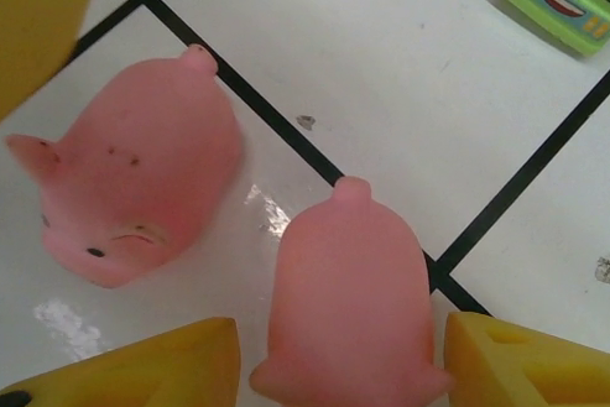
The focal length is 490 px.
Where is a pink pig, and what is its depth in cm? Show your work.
Position in the image: (134, 183)
Edges: (43, 218), (235, 118)
Apparent size = √((235 - 43)² + (218 - 118)²) = 216 px
Physical size ≈ 3.9 cm
Distance = focal length · physical size / apparent size = 490 · 3.9 / 216 = 8.8 cm
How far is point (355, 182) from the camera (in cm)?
8.9
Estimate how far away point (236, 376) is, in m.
0.09
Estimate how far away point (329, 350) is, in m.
0.08
